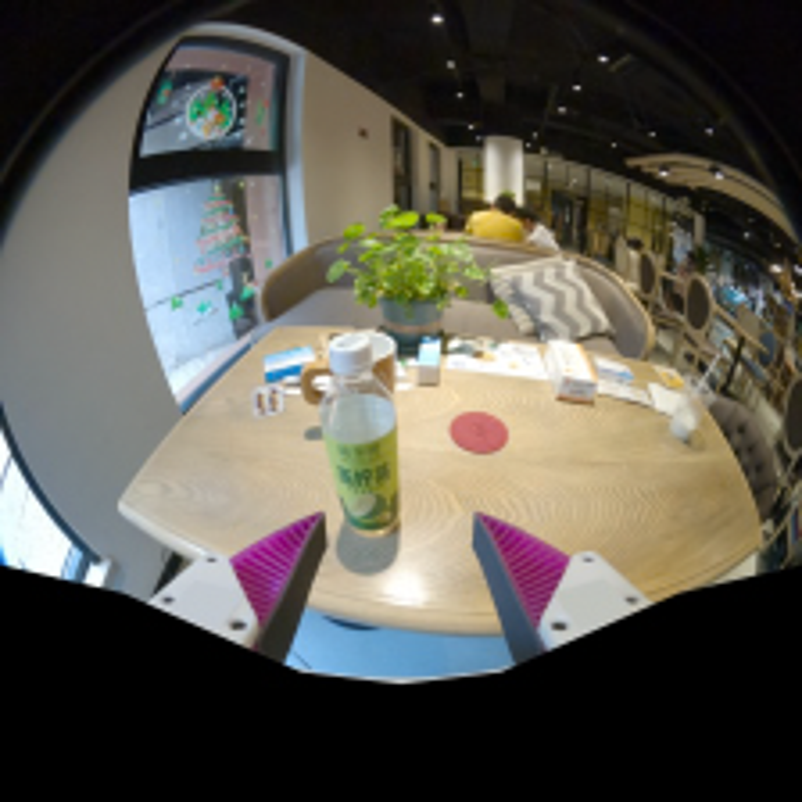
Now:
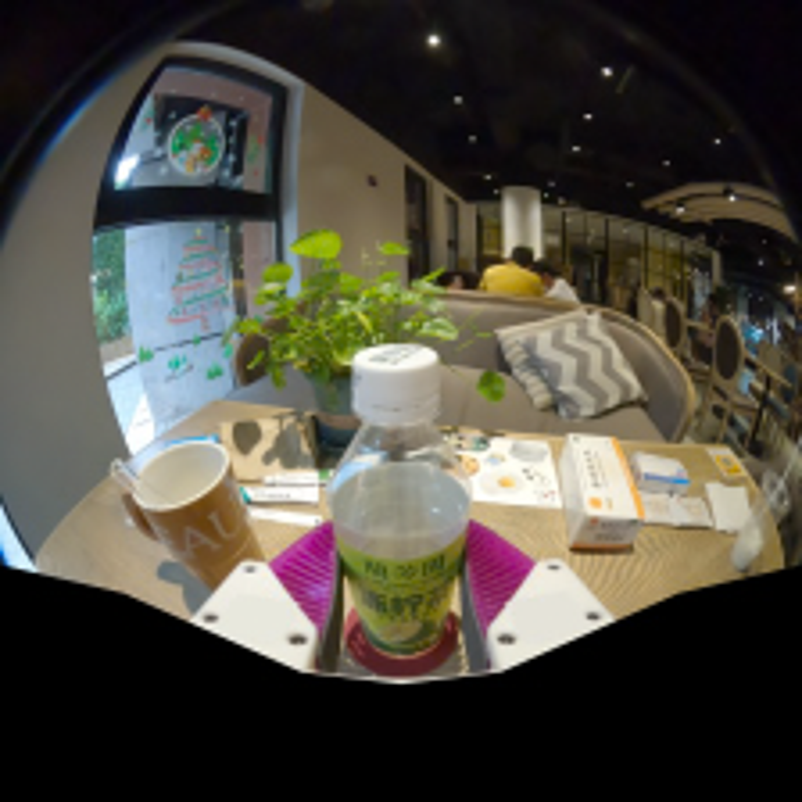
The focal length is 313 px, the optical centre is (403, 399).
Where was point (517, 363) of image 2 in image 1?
[505, 297]
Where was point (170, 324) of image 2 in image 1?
[196, 272]
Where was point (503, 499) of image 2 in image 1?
[513, 373]
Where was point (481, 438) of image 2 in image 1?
[493, 343]
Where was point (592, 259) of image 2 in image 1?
[572, 204]
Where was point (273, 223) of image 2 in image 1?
[279, 177]
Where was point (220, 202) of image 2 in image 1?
[234, 161]
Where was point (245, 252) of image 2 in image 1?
[256, 204]
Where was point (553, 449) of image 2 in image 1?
[539, 351]
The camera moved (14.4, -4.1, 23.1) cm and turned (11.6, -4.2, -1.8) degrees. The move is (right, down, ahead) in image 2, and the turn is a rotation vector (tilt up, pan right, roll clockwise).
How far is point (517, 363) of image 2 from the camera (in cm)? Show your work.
Same point in image 1: (505, 297)
Lens distortion: too large to triangulate
Estimated depth: about 117.0 cm
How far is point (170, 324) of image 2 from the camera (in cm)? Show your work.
Same point in image 1: (196, 272)
Lens distortion: too large to triangulate
Estimated depth: about 97.9 cm
